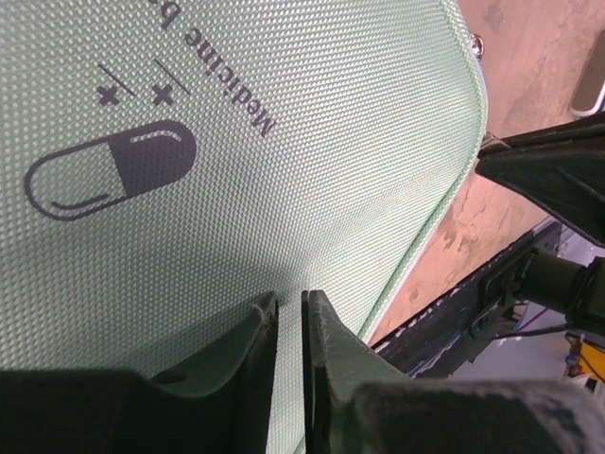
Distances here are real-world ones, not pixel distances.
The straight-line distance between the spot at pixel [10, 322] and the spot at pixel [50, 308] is 0.8 cm.
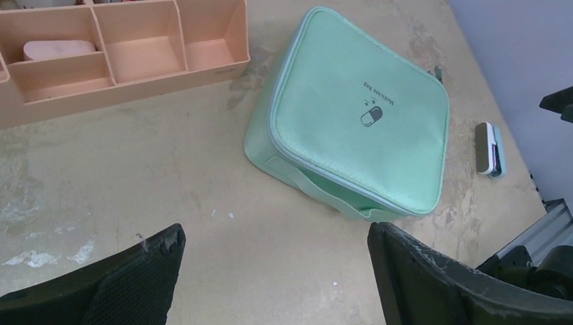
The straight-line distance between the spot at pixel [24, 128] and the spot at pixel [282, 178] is 28.1 cm.
